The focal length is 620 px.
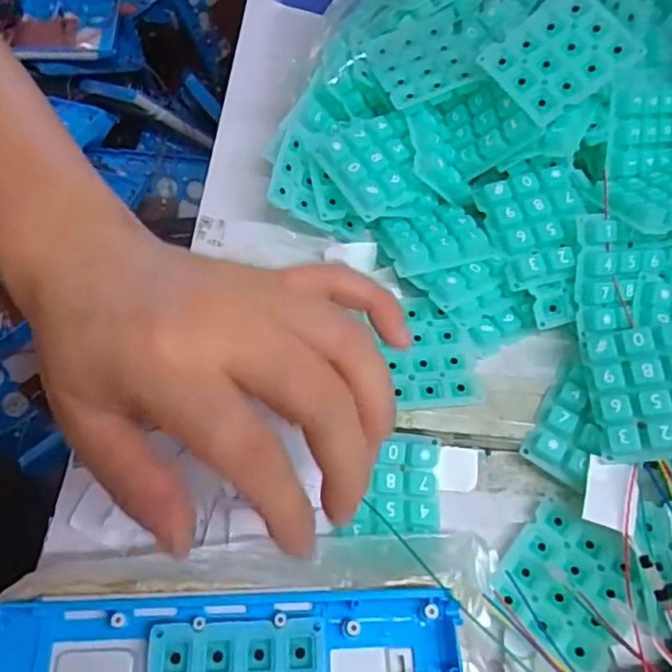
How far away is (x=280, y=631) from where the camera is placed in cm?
22.0

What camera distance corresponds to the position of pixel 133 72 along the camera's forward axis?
0.771 metres

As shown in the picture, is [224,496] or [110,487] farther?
[224,496]

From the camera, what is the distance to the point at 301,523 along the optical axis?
202mm

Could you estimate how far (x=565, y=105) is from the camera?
0.289 m

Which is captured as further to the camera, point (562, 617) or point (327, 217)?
point (327, 217)

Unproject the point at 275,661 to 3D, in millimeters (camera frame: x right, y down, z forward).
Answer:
(-21, 111, 216)

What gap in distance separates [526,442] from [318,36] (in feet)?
0.889

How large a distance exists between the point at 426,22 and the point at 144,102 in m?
0.486

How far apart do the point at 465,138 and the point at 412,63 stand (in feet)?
0.169

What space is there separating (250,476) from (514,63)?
0.766 feet

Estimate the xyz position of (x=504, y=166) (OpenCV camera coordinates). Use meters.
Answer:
(0.087, -0.087, 0.314)

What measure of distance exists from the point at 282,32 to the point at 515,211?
24.2 centimetres

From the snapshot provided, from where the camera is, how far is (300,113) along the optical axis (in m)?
0.334

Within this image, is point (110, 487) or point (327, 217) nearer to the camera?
point (110, 487)

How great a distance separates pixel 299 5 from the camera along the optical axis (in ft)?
1.443

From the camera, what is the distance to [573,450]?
28.1 centimetres

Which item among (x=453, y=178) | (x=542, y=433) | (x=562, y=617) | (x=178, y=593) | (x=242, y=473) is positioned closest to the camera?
(x=242, y=473)

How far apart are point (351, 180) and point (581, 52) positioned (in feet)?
0.408

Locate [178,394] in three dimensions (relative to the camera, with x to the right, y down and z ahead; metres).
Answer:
(-0.046, 0.017, 0.181)

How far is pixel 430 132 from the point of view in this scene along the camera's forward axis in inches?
12.44

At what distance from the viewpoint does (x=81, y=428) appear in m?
0.196

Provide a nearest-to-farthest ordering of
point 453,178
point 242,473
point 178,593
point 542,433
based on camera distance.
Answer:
1. point 242,473
2. point 178,593
3. point 542,433
4. point 453,178
